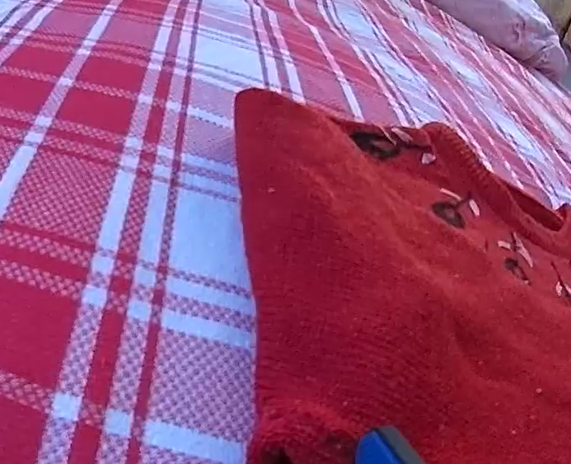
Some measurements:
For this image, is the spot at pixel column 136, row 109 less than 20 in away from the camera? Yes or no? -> Yes.
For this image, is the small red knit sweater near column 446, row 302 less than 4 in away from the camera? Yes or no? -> No.
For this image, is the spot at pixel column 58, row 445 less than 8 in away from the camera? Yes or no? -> Yes.
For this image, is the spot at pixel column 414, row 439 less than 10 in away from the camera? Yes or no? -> Yes.
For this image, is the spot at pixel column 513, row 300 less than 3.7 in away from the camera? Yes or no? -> No.
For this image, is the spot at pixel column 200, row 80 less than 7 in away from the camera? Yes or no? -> No.
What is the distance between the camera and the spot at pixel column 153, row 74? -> ~10.3 in.
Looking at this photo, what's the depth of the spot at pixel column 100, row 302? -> ~5.6 in.
